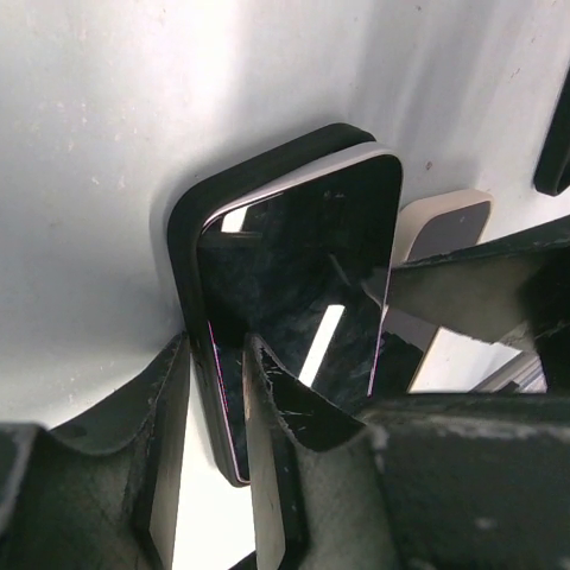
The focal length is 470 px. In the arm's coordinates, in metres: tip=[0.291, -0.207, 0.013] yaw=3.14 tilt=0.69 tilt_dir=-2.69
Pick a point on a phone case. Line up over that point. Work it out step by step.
Phone case: at (188, 219)
Going straight down, the gripper lands at: (212, 343)
Offset right in the image ~ -0.006 m
Offset up in the image ~ 0.046 m
Image right, in the arm's axes = (cos(yaw), sin(yaw)) = (cos(3.14), sin(3.14)) = (-1.000, 0.002)
Image up, in the arm's axes = (-sin(yaw), cos(yaw)) = (-0.002, -1.000)
Move = offset right * image right + offset up * image up = -0.006 * (-1.000, 0.002) + 0.046 * (-0.002, -1.000) = (0.006, -0.046) m
New position = tip + move = (0.291, -0.207) + (0.006, -0.046) = (0.297, -0.253) m
Distance to move = sqrt(0.006**2 + (-0.046)**2) = 0.046 m
Lined up to begin with (within 0.02 m)? 0.046 >= 0.02, so no
